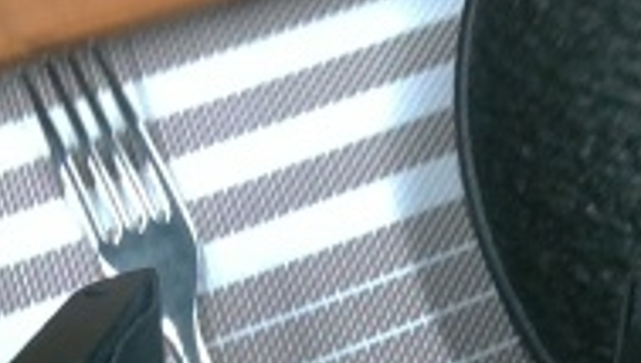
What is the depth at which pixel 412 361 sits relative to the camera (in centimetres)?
17.2

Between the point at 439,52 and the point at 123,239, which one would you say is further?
the point at 439,52

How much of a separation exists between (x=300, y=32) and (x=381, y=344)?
3.23 inches

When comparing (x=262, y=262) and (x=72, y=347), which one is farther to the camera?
(x=262, y=262)

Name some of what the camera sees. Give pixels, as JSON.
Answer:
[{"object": "fork", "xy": [171, 262]}]

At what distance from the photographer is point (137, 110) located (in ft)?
0.609

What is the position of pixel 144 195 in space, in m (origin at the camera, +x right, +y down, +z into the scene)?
(-0.043, 0.004, 0.179)

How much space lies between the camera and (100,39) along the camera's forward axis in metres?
0.188

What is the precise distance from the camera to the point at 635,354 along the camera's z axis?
0.304ft

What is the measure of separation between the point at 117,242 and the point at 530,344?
0.098m

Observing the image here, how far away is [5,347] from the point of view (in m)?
0.167

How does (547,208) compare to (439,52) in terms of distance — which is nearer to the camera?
(547,208)

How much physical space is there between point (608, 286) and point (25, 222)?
0.137 metres

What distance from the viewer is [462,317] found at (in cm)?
17.6

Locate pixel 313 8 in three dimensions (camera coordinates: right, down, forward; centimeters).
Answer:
(-0.2, -4.4, 19.7)

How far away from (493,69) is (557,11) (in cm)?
2.5

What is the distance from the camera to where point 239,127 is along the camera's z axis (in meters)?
0.186

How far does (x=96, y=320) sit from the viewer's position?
85 mm
